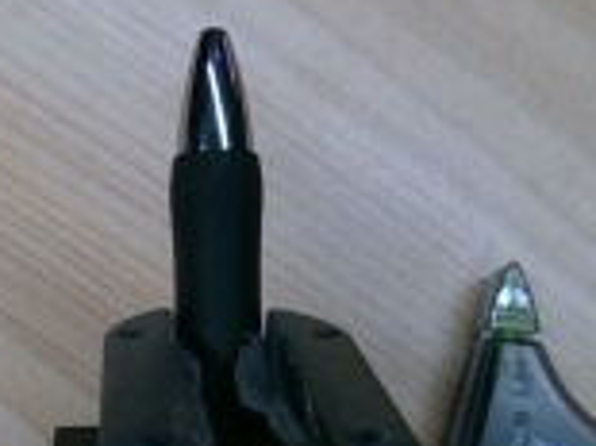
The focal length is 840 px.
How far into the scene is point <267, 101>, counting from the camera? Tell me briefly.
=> Depth: 17.3 centimeters.
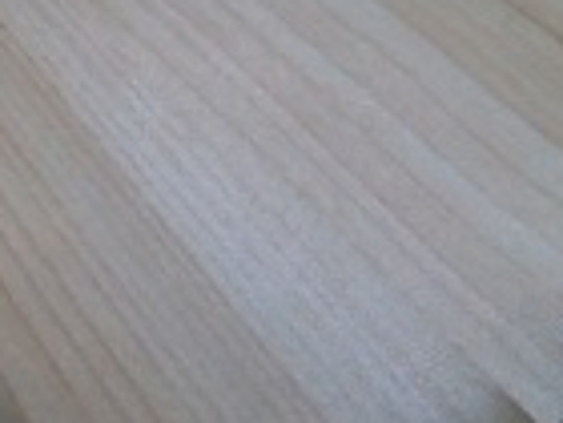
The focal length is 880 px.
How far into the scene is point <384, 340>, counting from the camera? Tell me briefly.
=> Depth: 11.2 centimeters.
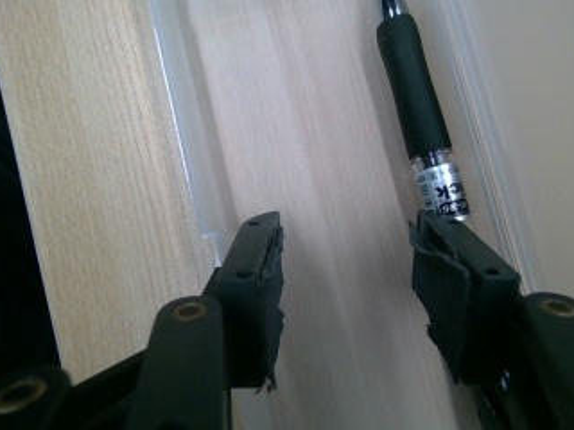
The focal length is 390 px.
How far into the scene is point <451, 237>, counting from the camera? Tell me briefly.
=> Depth: 8.0 centimeters.
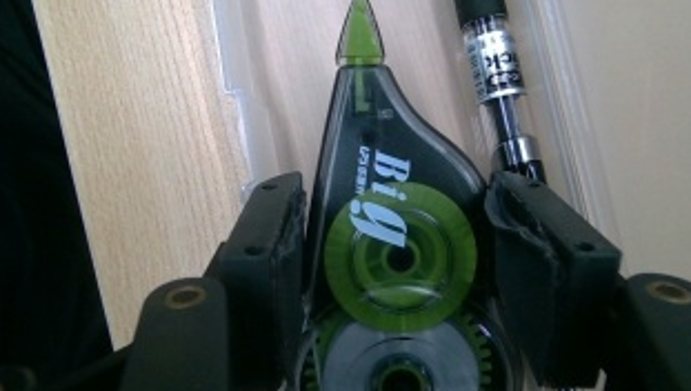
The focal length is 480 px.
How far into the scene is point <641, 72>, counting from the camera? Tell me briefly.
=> Depth: 11.8 centimeters.
